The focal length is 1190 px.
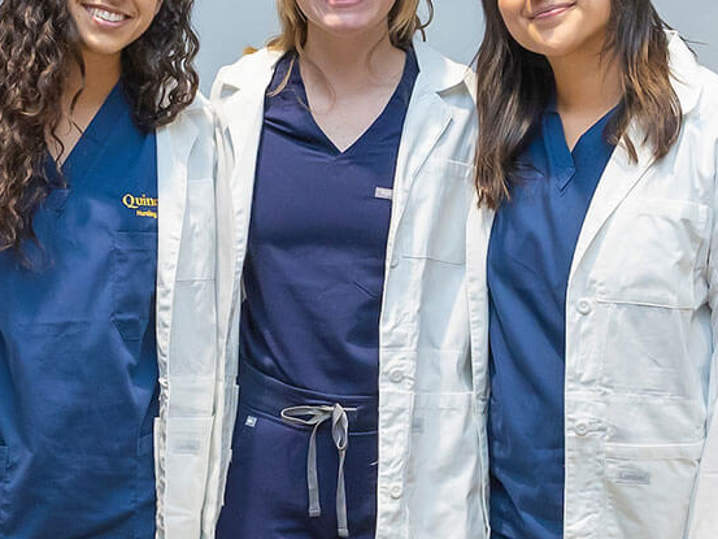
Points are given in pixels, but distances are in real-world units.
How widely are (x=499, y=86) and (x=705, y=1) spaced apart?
3.24 feet

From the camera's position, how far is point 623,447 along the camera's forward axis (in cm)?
167

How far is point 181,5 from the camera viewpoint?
1.82 m

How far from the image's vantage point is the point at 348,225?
1.76 m

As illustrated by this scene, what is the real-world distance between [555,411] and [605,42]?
1.75ft

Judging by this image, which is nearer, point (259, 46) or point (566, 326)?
point (566, 326)

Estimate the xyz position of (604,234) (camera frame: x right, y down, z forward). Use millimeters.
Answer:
(332, -48, 1680)

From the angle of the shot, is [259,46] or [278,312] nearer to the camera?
[278,312]

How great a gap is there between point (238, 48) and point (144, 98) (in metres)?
0.79

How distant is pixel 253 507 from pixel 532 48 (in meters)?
0.78

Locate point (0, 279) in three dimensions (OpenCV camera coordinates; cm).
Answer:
(-50, 1, 163)

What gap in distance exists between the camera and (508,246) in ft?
5.75

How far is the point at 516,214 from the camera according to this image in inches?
69.3

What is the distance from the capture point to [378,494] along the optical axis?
1.72m

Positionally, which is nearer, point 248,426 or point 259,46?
point 248,426

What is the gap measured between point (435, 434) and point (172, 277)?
444mm

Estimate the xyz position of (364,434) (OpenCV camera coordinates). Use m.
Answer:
(0.01, 0.24, 1.74)

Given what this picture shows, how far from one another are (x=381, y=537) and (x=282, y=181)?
1.77 ft

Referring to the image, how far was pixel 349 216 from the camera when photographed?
5.77 ft

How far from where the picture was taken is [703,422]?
67.1 inches

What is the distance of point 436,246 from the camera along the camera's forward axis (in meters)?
1.78
